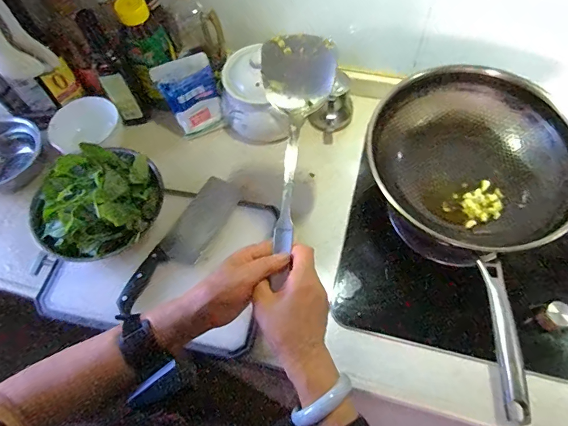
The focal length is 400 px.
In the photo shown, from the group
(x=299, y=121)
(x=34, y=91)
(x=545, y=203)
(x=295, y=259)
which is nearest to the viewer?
(x=295, y=259)

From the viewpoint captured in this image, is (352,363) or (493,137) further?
(493,137)

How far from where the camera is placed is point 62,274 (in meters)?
0.668

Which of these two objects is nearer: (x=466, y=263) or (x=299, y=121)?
(x=299, y=121)

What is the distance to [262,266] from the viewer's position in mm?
437

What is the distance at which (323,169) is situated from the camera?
767mm

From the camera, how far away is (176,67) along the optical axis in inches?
28.30

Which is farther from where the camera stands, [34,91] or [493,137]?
[34,91]

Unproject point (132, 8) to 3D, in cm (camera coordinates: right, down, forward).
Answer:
(-25.1, -33.9, 66.4)

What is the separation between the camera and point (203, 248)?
2.237 feet

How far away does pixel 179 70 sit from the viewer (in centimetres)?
72.2

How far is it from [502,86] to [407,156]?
0.186m

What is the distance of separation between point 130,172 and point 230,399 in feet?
1.339

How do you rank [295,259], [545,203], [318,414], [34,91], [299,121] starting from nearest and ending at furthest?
[318,414], [295,259], [299,121], [545,203], [34,91]

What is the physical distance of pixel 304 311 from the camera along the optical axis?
0.420 m

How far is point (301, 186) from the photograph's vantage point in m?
0.753

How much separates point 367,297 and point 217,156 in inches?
15.19

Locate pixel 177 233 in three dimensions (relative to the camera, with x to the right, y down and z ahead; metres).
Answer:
(-0.184, 0.036, 0.697)

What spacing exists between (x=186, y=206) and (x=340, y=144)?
319mm

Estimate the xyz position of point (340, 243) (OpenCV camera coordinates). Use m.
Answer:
(0.099, 0.053, 0.699)

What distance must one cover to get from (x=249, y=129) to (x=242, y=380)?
0.474 m

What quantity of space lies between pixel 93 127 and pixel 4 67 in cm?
17.1

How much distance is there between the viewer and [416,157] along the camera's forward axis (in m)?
0.677
